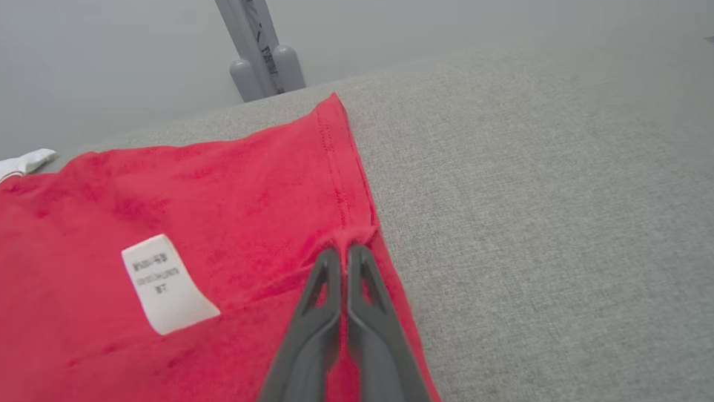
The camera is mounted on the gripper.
**Question:** Camera-to-pixel <485, 110> range?
**Answer:** 258 millimetres

**Question:** Camera-to-pixel <58, 76> range?
**Answer:** 536 millimetres

**Question:** Camera-to-pixel <557, 116> range?
**Answer:** 246 millimetres

**Question:** Camera-to-pixel <447, 266> range?
**Answer:** 185 millimetres

**Question:** Camera-to-pixel <455, 248> range?
**Answer:** 191 millimetres

**Question:** Camera-to-pixel <527, 256> range?
**Answer:** 184 millimetres

